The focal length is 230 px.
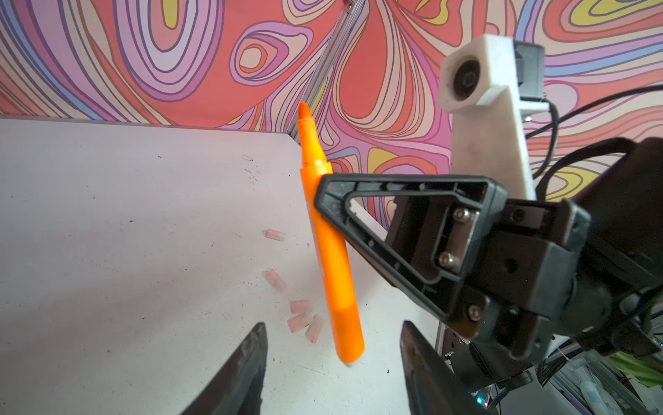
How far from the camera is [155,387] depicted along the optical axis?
0.727ft

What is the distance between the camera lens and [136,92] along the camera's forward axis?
0.46m

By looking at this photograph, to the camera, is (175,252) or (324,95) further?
(324,95)

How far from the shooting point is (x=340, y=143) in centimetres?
82.0

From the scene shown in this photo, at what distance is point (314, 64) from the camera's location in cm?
77.2

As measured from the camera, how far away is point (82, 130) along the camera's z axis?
384 mm

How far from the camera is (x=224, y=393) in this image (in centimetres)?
6.1

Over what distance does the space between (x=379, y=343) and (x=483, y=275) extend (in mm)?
349

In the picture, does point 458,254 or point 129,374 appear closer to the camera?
point 458,254

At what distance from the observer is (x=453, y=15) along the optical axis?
0.59 metres

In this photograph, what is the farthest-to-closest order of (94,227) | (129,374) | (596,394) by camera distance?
(596,394)
(94,227)
(129,374)

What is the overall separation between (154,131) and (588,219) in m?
0.62

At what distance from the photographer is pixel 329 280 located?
11.3 centimetres

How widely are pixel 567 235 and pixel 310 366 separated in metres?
0.32

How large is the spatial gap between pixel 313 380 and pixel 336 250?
0.27 metres

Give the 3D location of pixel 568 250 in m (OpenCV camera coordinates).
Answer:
(0.098, 0.018, 0.096)

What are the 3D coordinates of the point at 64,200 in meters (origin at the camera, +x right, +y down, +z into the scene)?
(-0.344, -0.005, 0.296)
